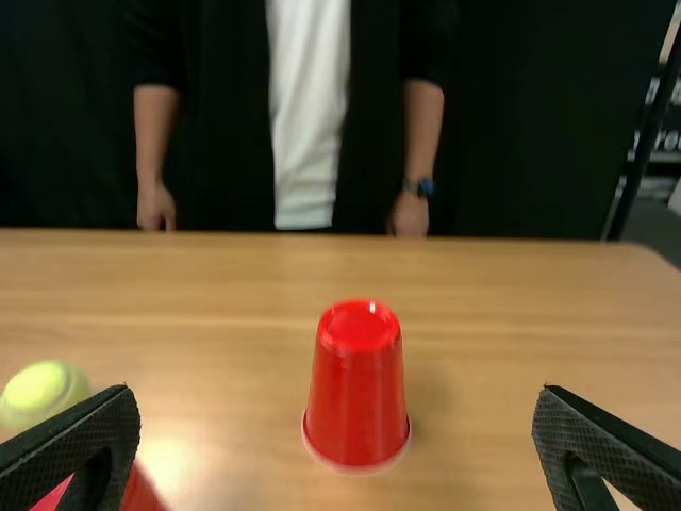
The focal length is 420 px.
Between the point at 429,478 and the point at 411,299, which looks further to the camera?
the point at 411,299

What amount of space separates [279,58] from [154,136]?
252 mm

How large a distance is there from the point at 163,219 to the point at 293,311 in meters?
0.370

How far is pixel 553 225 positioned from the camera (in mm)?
890

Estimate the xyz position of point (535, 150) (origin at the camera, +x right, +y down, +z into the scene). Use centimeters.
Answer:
(39.9, -21.1, 81.1)

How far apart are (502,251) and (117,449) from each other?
640mm

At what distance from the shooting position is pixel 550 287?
557 millimetres

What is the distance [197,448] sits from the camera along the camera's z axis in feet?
1.143

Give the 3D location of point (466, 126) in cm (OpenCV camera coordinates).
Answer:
(25.6, -25.4, 79.4)

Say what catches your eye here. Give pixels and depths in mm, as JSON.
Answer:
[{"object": "ball", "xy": [40, 391], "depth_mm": 331}]

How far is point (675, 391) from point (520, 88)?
1.880 feet

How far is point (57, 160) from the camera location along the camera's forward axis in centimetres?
75.5

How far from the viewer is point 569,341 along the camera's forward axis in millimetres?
463

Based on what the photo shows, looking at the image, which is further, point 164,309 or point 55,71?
point 55,71

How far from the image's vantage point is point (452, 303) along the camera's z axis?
0.526 meters

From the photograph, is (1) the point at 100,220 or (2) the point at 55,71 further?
(1) the point at 100,220

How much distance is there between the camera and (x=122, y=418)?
0.090 metres

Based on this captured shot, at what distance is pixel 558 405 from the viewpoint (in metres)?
0.084
